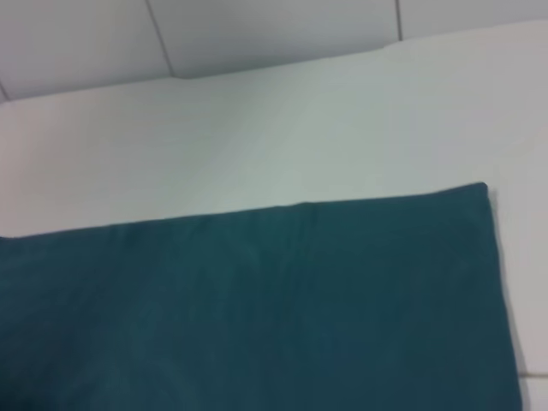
**depth from camera for point column 290, row 297
(Unit: cm) Return JSON.**
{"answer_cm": 40.3}

**If you measured from the camera, how much farther would point column 460, row 82 be than point column 74, row 356? (Unit: cm) Return JSON.**
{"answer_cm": 23.5}

**What depth would a depth sensor at the camera report for point column 89, row 389? (Unit: cm) Return JSON.**
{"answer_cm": 37.5}

**Give the 3D distance separating point column 56, row 141 and point column 89, row 389. (Unit: cm) Return JSON.**
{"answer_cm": 51.5}

**Which one's further back, point column 243, row 70 or point column 405, row 223? Return JSON.**
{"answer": "point column 243, row 70"}

**distance point column 405, row 223 and point column 74, row 356
(Unit: cm) Return JSON.**
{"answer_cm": 28.8}

**How much distance separates the camera from point column 56, row 141? (Unit: cm) Return JSON.**
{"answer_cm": 79.0}

